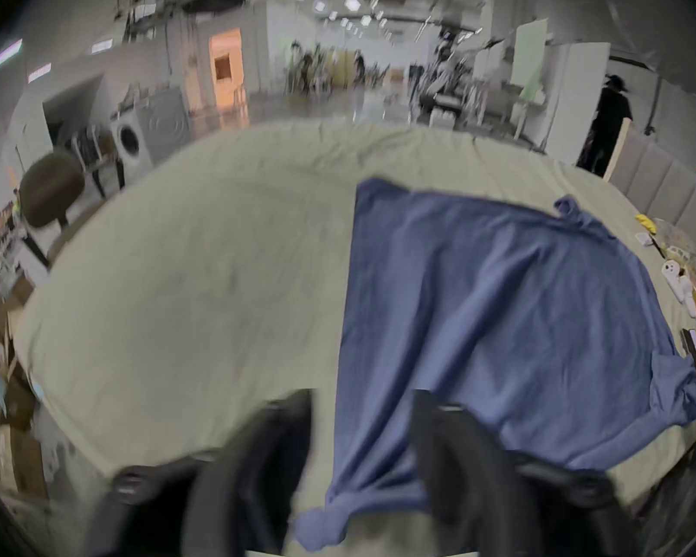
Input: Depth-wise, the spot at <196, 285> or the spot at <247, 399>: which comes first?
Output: The spot at <247, 399>
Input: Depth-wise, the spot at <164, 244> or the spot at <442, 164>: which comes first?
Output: The spot at <164, 244>
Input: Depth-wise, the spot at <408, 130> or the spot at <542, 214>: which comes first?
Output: The spot at <542, 214>
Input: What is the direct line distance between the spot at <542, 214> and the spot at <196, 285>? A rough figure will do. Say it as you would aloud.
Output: Sixty-one centimetres
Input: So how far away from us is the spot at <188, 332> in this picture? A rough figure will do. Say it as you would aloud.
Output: Twenty-three centimetres
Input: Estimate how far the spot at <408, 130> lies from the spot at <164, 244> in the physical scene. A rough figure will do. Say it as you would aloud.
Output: Eighty-one centimetres
